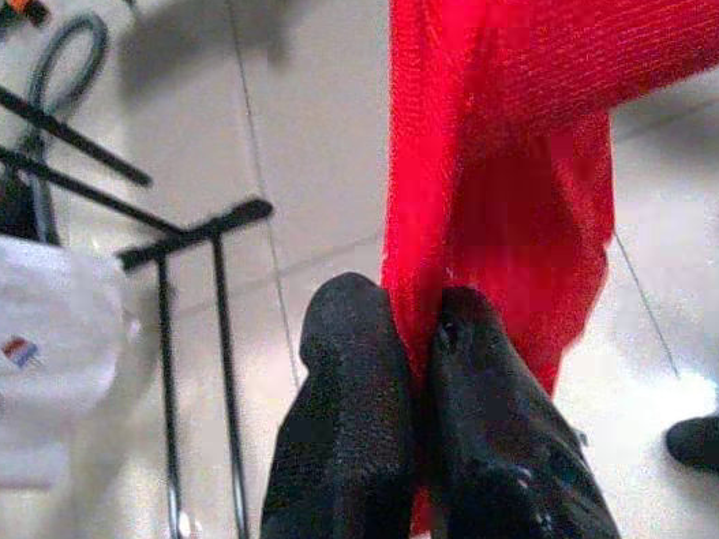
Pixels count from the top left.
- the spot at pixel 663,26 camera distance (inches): 3
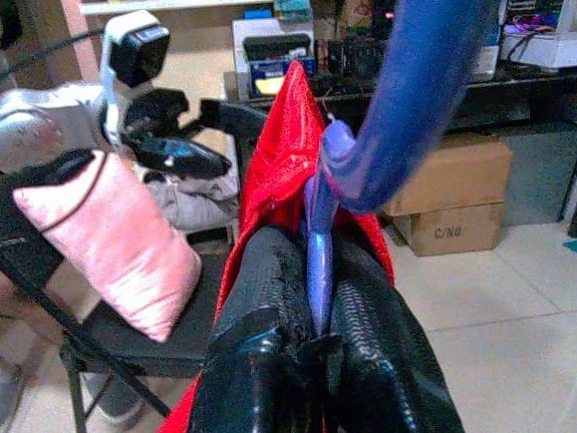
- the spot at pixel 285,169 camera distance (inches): 4
